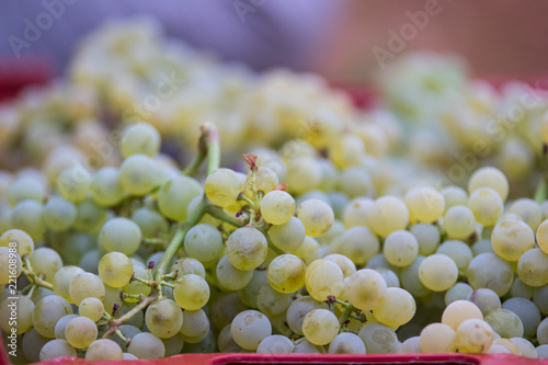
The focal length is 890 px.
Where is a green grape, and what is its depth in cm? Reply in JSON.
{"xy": [178, 196], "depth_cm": 29.1}
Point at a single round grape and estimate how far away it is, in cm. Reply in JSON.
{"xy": [120, 236], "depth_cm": 28.5}
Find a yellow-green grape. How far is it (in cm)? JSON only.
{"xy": [247, 248], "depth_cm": 26.1}
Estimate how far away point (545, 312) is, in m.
0.272
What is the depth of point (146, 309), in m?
0.263
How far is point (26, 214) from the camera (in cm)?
30.4
